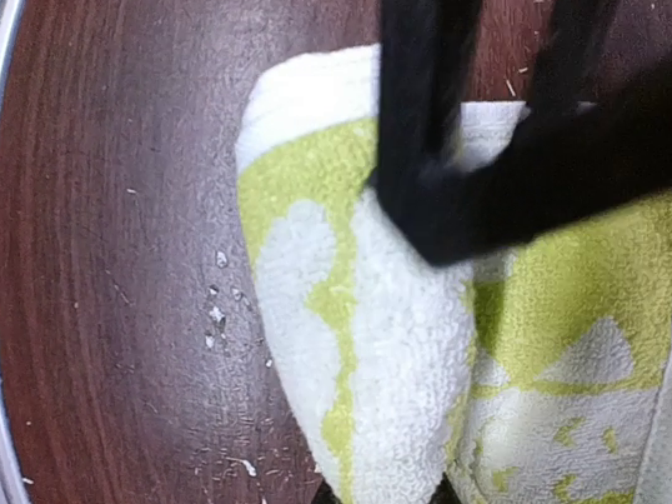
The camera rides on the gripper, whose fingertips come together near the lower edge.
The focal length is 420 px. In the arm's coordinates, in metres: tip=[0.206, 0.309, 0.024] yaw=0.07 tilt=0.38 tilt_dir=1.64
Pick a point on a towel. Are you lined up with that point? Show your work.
Towel: pixel (536, 374)
Spot straight below the gripper: (386, 481)
Gap right in the image ≈ 0.039 m
Gap up in the image ≈ 0.022 m
Image right, in the arm's axes = (cos(yaw), sin(yaw)) = (cos(0.07), sin(0.07)) = (0.998, 0.070)
Image up, in the arm's axes = (-sin(yaw), cos(yaw)) = (-0.070, 0.998)
Move = gap right × image right + gap up × image up = 0.039 × (0.998, 0.070) + 0.022 × (-0.070, 0.998) = (0.037, 0.025) m
Goal = tip + move = (0.206, 0.309) + (0.037, 0.025) = (0.243, 0.334) m
Length of the move = √(0.037² + 0.025²) = 0.045 m
Lined up (within 0.02 m)? 0.045 ≥ 0.02, so no
